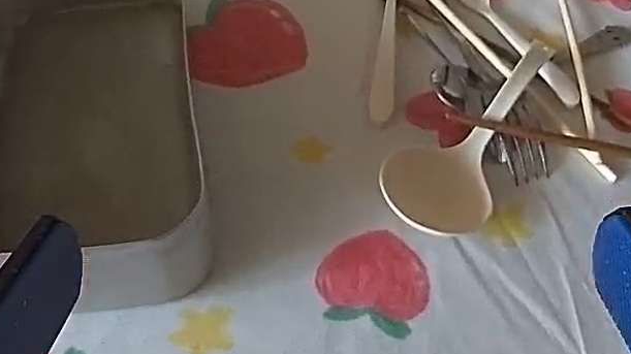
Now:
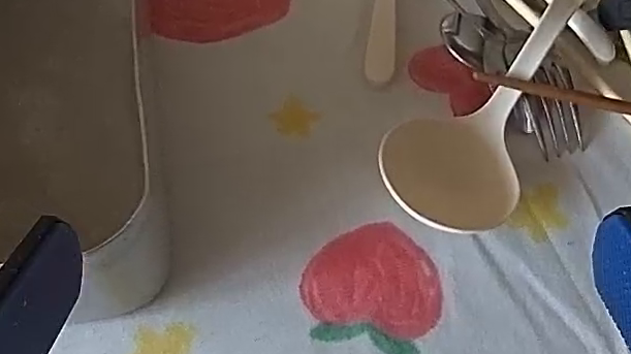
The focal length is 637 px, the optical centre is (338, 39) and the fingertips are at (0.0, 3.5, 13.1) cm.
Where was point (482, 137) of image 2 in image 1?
[463, 162]
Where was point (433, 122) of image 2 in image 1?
[424, 151]
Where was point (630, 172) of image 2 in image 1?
[587, 194]
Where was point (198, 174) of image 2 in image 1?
[233, 191]
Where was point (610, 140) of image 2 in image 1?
[571, 170]
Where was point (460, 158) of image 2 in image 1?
[445, 179]
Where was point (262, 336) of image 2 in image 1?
[285, 316]
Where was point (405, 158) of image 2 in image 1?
[401, 178]
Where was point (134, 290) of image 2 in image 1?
[185, 277]
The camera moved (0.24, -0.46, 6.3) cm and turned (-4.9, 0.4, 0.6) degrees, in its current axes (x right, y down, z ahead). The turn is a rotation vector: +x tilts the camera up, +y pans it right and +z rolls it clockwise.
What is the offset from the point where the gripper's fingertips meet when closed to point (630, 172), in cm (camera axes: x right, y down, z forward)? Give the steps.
Match in image 1: (587, 194)
Lens distortion: too large to triangulate
Depth: about 24.9 cm
Right of the camera: about 12.6 cm
Down from the camera: about 5.7 cm
From the fingertips = (right, down, depth) - fingertips = (12.6, 5.7, 24.9) - (0.0, 3.5, 13.1) = (12.6, 2.2, 11.8) cm
If I closed now, would that point be between the fingertips? no
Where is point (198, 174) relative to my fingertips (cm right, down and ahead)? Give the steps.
Match in image 1: (233, 191)
Lens distortion: small
Corrected for the turn = (233, 191) rotated by (4.9, -0.4, -0.6) degrees = (231, 136)
Parallax in y = 136 - 174 = -38 px
Pixels from centre = 136 - 39 = 97 px
Depth = (focal length * move down - pixels from centre * move ahead) / parallax = (637 * (-0.46) - 97 * 6.3) / (-38) = (-293.02 - 611.1) / (-38) = -904.12 / (-38) = 23.8 cm
Right of the camera: about -5.4 cm
Down from the camera: about 5.2 cm
From the fingertips = (right, down, depth) - fingertips = (-5.4, 5.2, 23.8) - (0.0, 3.5, 13.1) = (-5.4, 1.7, 10.7) cm
If I closed now, would that point be between the fingertips? no
